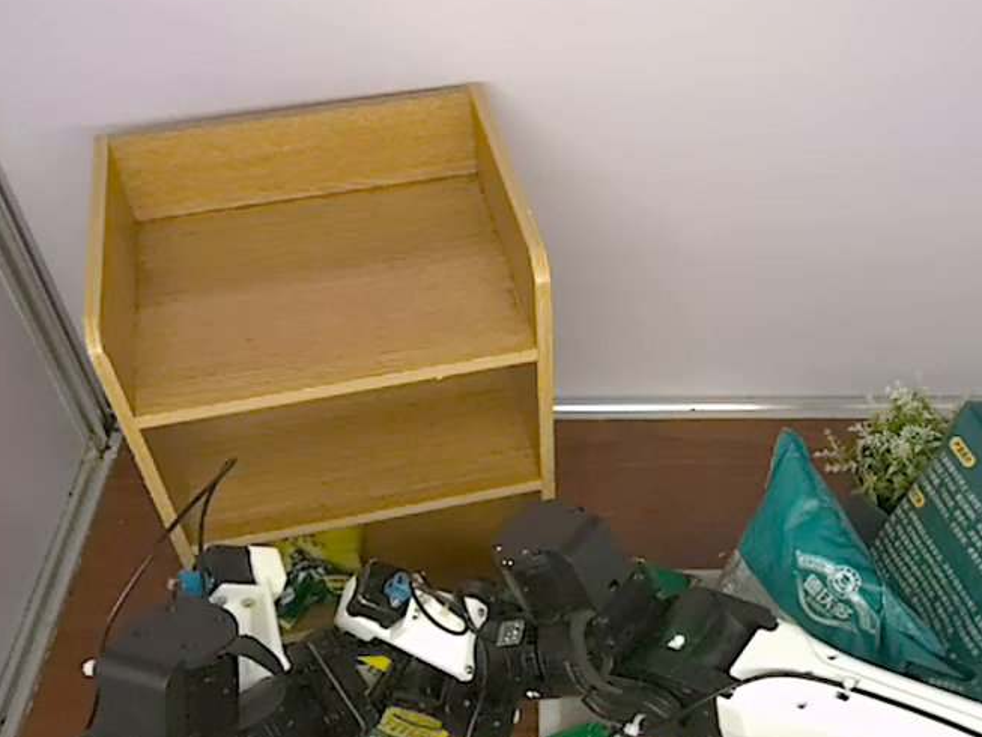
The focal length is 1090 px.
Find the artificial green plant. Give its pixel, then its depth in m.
(888, 451), 0.964 m
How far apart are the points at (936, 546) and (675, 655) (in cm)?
32.7
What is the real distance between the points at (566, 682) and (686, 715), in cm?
9.7
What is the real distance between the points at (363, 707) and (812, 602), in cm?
33.7
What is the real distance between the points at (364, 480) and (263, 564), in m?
0.28
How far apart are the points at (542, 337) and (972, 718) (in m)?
0.43
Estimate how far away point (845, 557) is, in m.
0.78
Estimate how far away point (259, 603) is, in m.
0.67
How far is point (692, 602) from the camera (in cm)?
61.8
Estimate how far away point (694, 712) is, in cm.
57.9
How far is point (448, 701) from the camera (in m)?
0.67
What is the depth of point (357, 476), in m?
0.96
